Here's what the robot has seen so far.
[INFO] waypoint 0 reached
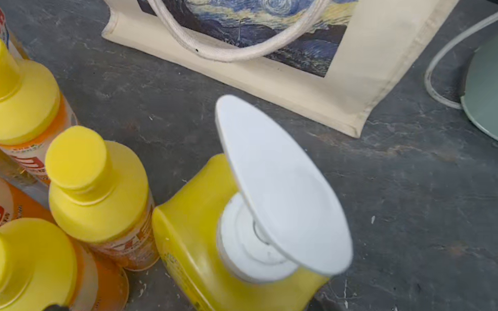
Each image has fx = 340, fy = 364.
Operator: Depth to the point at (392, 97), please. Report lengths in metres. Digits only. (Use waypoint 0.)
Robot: 0.474
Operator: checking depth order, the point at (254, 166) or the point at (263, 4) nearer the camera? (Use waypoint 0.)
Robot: point at (254, 166)
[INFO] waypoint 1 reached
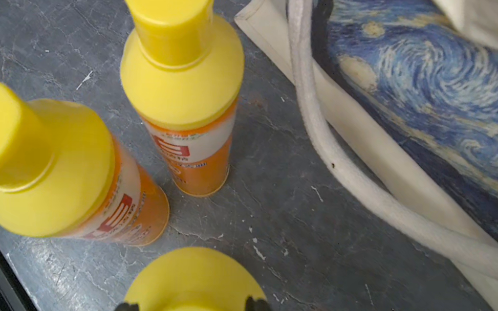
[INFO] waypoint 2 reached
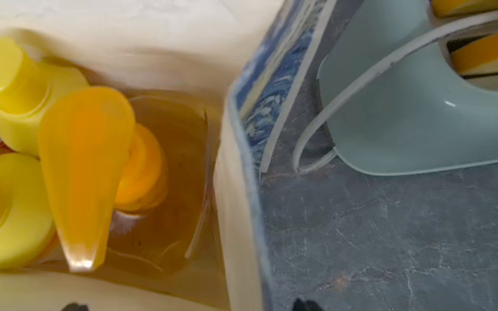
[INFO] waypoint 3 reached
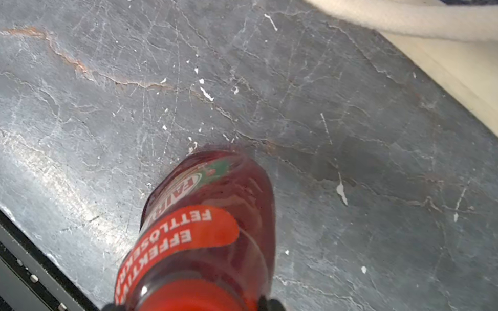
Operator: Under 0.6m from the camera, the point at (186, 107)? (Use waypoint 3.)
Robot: Yep
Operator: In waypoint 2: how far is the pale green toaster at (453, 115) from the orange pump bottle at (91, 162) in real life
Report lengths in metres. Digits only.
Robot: 0.224
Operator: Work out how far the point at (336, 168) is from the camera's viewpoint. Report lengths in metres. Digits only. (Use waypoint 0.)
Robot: 0.427
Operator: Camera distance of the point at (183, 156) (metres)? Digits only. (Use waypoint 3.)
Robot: 0.266
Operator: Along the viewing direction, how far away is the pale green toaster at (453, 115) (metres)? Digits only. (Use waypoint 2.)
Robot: 0.239
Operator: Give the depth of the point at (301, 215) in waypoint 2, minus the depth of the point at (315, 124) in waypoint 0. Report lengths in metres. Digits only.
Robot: -0.073
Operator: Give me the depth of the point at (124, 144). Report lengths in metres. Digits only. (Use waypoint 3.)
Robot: 0.259
